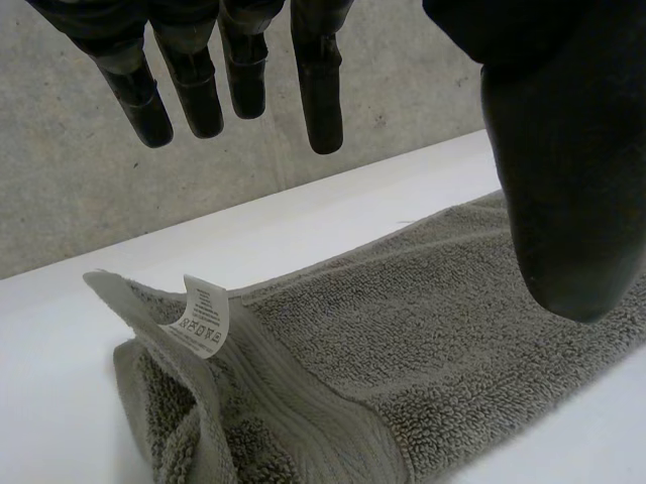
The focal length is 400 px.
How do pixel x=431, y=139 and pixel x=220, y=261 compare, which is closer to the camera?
It looks like pixel x=220, y=261 is nearer.
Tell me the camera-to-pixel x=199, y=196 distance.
Estimated at 61.3 centimetres.
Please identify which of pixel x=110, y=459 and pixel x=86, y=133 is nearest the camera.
Going with pixel x=110, y=459.
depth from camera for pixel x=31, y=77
Estimated at 48.3 centimetres.
